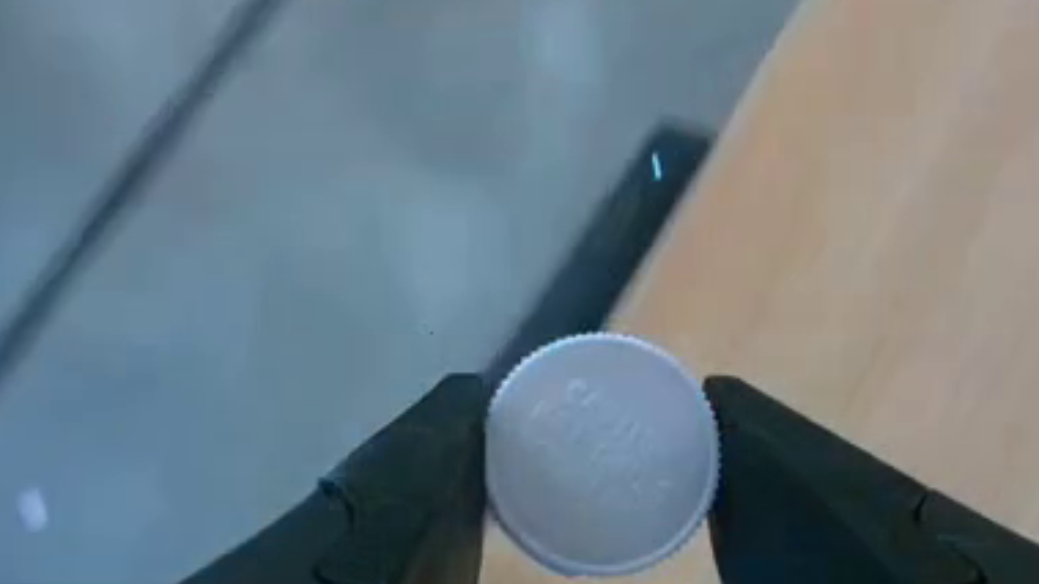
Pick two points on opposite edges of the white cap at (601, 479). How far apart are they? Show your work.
Physical size ≈ 2.4 cm
Opposite edges: (601, 335), (601, 574)
Apparent size = 574 - 335 = 239 px
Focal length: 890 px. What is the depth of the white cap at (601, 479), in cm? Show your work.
Distance = focal length * physical size / apparent size = 890 * 2.4 / 239 = 8.9 cm
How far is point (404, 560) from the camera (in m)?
0.062
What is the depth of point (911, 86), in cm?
27.0
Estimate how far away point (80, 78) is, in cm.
185.5
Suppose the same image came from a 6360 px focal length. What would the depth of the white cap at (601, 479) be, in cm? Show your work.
Distance = focal length * physical size / apparent size = 6360 * 2.4 / 239 = 63.9 cm
